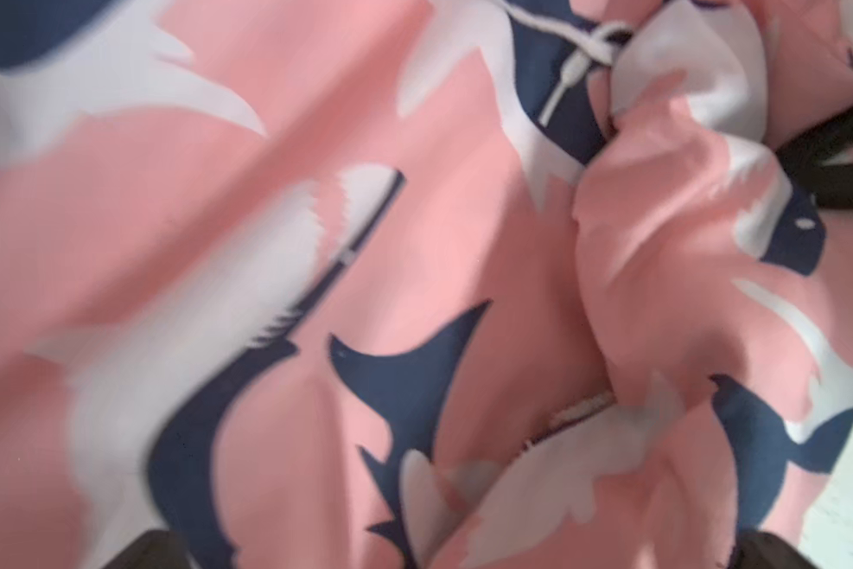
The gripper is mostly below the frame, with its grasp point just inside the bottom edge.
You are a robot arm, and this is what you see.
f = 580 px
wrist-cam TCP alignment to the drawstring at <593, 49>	right by 1.7 inches, up by 2.2 inches
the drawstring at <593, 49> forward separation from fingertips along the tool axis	4.9 inches
